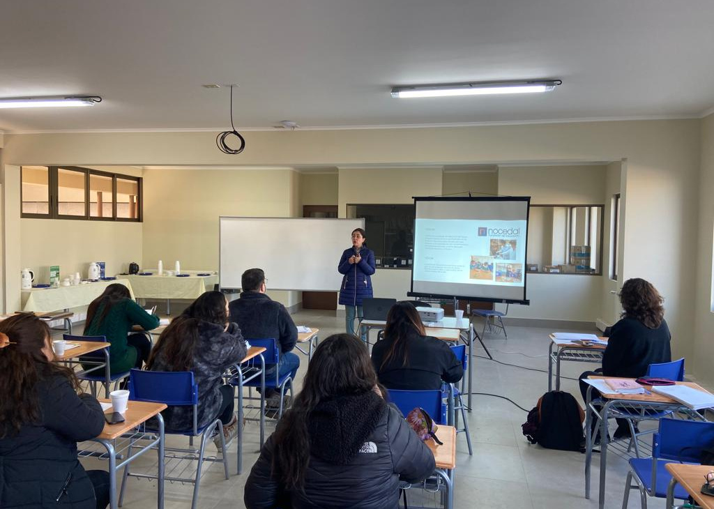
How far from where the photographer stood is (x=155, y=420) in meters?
2.55

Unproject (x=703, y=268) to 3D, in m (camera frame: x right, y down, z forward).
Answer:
(3.40, 0.14, 4.73)

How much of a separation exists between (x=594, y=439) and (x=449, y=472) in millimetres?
1534

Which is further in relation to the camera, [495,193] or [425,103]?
[495,193]

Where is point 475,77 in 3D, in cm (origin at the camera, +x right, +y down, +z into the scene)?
(95, -143, 389)

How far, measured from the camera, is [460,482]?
9.61 ft

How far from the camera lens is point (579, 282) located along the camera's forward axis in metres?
7.74

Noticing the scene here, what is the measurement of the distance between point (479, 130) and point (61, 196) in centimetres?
624

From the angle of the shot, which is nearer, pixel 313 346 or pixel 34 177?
pixel 313 346

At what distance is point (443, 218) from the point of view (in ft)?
18.2

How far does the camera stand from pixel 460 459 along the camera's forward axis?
3217 mm

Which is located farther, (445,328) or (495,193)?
(495,193)

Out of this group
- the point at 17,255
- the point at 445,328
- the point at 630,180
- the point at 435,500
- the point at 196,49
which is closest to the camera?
the point at 435,500

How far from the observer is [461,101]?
4.55 m

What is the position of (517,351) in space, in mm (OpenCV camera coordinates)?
(2089, 1270, 6309)

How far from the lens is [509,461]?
3.21 m

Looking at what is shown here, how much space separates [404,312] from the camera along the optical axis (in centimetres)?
269

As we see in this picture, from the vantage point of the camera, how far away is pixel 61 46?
3344 mm

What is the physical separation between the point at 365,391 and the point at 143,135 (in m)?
5.75

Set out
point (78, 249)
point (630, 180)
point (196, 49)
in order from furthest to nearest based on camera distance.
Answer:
point (78, 249), point (630, 180), point (196, 49)

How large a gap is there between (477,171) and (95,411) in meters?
7.87

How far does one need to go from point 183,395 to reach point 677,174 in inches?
198

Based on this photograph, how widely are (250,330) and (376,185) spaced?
5.47 m
